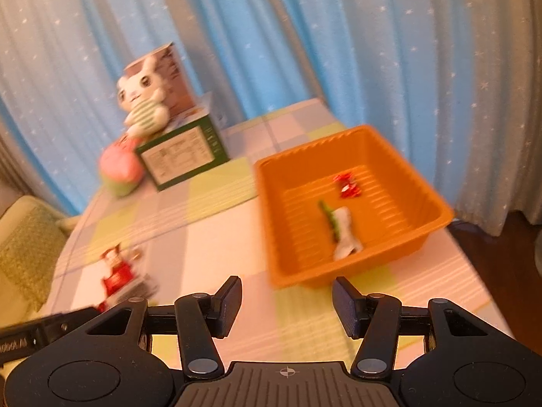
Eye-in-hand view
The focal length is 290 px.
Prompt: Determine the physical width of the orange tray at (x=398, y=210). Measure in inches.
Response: 8.4 inches

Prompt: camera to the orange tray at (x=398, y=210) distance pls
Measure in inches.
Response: 15.7 inches

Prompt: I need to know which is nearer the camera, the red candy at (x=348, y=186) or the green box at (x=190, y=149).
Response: The red candy

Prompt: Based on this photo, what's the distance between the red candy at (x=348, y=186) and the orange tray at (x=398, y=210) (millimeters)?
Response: 91 millimeters

